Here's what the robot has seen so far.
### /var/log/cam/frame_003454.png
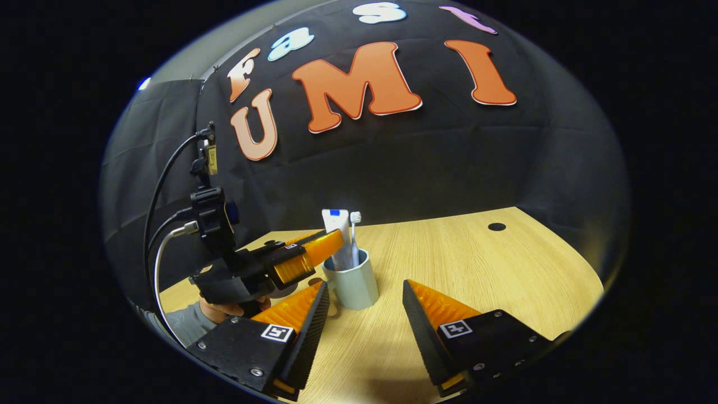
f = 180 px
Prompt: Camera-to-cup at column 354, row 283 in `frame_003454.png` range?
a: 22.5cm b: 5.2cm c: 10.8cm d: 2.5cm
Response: a

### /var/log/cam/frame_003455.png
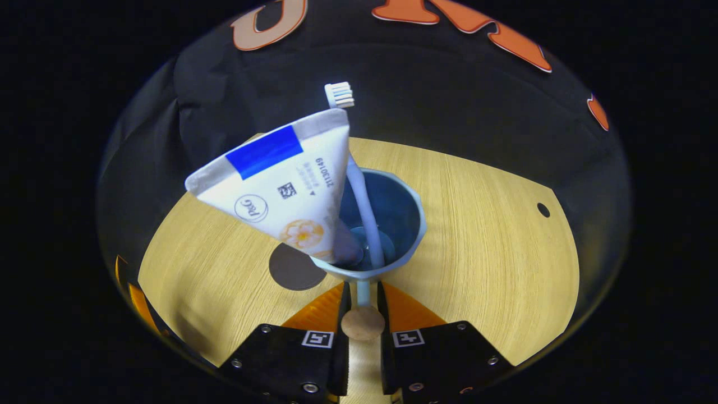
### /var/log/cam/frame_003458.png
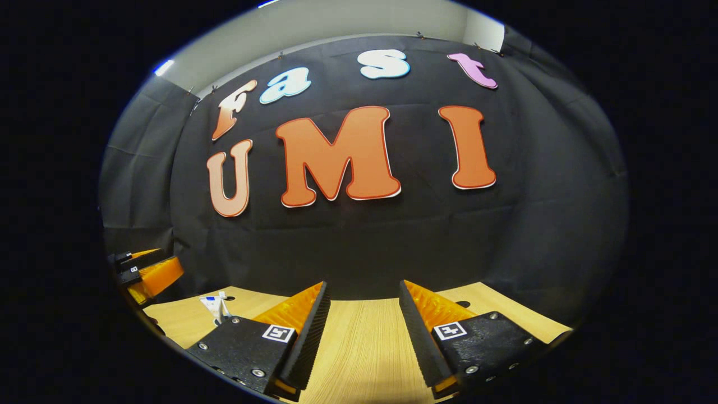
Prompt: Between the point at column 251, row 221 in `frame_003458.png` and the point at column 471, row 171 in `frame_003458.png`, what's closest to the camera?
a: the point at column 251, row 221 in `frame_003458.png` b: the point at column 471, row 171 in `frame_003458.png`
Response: b

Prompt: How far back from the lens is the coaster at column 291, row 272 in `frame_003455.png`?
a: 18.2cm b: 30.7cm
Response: a

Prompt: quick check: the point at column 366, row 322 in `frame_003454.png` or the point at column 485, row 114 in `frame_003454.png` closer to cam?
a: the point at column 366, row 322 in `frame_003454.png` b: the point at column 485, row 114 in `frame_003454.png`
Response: a

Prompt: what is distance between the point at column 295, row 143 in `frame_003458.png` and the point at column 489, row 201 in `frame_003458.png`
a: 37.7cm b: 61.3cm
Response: b

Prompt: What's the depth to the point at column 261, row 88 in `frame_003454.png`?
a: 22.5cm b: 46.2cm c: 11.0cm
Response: b

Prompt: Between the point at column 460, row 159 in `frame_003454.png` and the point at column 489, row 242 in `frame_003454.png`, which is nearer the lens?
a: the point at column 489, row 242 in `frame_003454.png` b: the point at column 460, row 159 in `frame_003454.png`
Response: a

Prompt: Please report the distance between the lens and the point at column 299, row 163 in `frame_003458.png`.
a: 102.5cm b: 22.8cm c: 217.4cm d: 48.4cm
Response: d

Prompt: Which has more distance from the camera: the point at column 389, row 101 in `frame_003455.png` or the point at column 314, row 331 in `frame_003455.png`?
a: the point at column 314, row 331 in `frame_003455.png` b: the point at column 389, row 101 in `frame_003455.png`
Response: b

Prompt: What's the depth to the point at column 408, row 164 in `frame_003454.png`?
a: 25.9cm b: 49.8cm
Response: b

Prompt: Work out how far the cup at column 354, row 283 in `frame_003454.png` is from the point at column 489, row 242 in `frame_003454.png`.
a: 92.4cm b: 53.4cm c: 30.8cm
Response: c

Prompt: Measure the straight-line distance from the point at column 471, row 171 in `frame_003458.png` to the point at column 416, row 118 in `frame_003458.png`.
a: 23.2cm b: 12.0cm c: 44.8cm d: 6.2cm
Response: a

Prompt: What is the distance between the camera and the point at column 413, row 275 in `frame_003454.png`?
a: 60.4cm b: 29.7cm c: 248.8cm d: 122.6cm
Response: b

